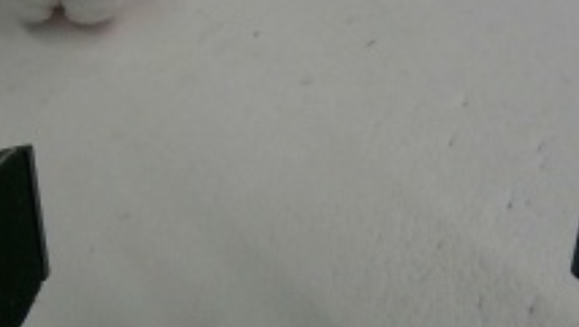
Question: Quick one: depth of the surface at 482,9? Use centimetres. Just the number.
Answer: 24.0

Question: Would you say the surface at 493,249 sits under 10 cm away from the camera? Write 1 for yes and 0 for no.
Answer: 0

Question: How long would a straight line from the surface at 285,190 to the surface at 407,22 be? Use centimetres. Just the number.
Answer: 9.4

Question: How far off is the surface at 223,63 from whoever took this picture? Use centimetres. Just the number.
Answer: 21.7

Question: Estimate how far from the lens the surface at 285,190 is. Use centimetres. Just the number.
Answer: 18.4

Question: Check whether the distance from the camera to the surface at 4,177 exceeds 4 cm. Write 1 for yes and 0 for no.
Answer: 1

